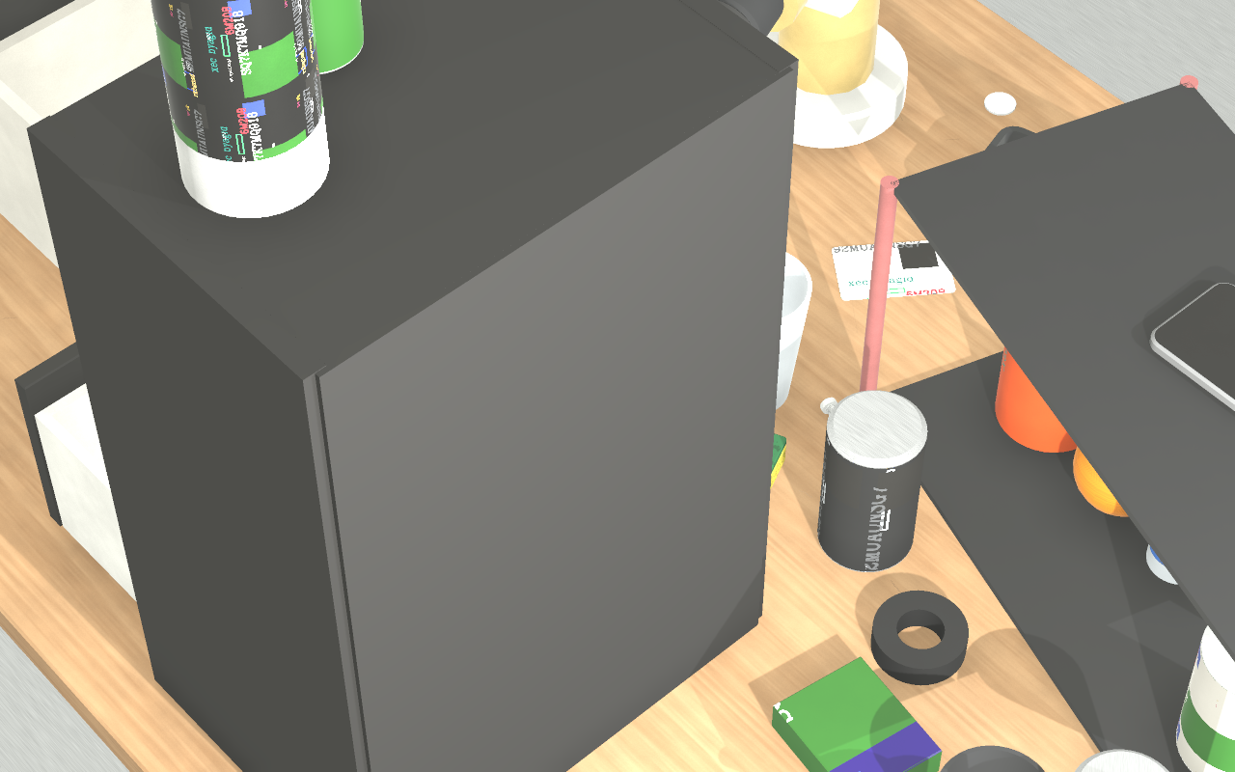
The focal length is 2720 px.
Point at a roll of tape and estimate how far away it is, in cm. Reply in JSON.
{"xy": [911, 658], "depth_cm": 178.6}
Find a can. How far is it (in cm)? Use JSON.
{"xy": [871, 480], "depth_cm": 177.4}
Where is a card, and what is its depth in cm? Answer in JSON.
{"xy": [906, 270], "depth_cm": 203.6}
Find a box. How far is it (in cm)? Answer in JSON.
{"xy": [854, 726], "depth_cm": 174.5}
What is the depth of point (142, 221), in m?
1.370
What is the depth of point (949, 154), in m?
2.116
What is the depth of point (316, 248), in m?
1.358
